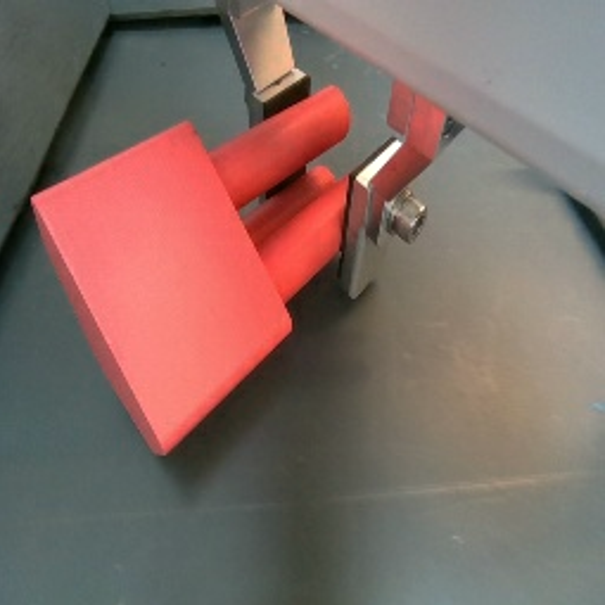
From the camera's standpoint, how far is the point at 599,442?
4.62 inches

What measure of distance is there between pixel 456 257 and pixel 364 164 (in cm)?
6.6

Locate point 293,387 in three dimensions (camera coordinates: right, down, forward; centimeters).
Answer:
(-0.3, 2.2, 12.5)

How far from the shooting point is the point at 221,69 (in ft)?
0.761

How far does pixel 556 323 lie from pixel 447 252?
0.144ft

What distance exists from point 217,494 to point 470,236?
0.129 m

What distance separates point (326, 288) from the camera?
5.78 inches

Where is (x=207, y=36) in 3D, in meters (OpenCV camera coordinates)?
(-0.066, -0.138, 0.255)

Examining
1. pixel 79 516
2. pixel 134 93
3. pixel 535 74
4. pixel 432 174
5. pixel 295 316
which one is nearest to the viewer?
pixel 535 74

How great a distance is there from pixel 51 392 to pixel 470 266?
161 millimetres

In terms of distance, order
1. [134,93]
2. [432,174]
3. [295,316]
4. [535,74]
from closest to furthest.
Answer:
[535,74], [295,316], [432,174], [134,93]

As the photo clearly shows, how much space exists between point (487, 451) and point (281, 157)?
0.311 feet

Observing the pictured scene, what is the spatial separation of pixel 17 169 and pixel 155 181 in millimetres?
119

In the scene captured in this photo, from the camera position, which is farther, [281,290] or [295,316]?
[295,316]

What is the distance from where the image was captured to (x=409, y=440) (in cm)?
11.7

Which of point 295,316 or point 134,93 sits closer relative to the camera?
point 295,316

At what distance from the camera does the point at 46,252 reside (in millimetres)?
154

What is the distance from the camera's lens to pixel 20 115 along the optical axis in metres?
0.172

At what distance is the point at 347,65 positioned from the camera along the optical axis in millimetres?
236

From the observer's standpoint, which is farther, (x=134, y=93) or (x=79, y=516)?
(x=134, y=93)

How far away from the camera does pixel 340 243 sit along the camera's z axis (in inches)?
4.91

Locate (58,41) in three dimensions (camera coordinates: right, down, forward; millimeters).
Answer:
(-138, -111, 206)

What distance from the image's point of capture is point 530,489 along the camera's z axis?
0.110 m
